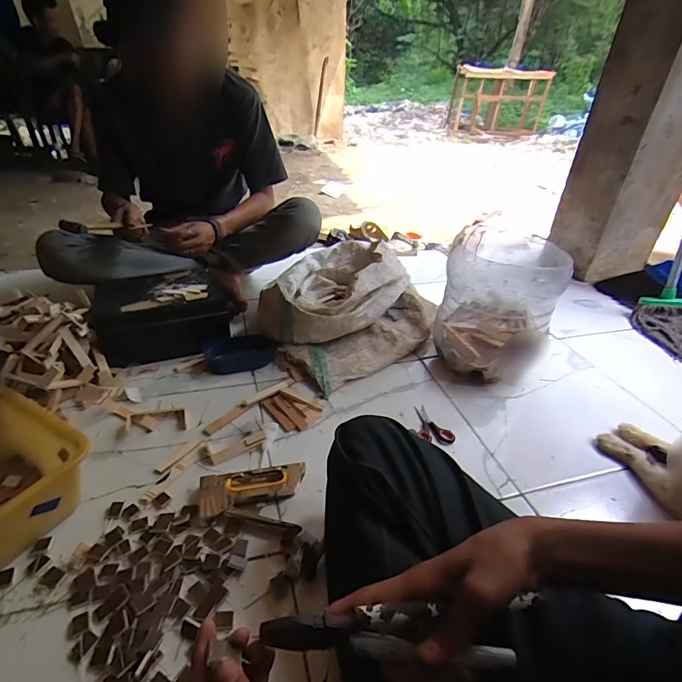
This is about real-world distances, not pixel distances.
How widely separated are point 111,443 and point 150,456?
7.9cm

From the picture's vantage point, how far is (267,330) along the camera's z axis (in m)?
0.971

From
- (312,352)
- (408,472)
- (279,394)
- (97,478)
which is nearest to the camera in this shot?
(408,472)

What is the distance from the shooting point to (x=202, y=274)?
3.376ft

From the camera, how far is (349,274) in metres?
1.187

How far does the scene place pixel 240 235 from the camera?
42.87 inches

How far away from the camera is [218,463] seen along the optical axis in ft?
2.325

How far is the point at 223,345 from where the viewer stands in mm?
946

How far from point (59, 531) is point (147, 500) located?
12.0cm

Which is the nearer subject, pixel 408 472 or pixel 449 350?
pixel 408 472

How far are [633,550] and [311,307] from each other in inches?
27.25

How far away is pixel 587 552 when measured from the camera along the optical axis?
33.3 cm

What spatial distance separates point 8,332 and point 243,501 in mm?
574

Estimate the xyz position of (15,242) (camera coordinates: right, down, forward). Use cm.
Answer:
(-159.5, -47.8, 199.4)

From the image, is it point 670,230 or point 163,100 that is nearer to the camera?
point 163,100

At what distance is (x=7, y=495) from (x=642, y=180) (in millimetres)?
1693

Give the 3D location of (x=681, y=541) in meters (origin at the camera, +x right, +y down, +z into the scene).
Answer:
(0.269, 0.159, 0.329)

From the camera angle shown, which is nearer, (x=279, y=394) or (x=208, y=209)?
(x=279, y=394)

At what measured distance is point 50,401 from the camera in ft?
2.522

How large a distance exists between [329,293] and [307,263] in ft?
0.353

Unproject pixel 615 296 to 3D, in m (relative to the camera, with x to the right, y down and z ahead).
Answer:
(0.850, -0.136, 1.308)

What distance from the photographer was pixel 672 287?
1.174 m

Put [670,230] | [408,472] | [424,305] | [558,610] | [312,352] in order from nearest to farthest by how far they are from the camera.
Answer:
[558,610] → [408,472] → [312,352] → [424,305] → [670,230]
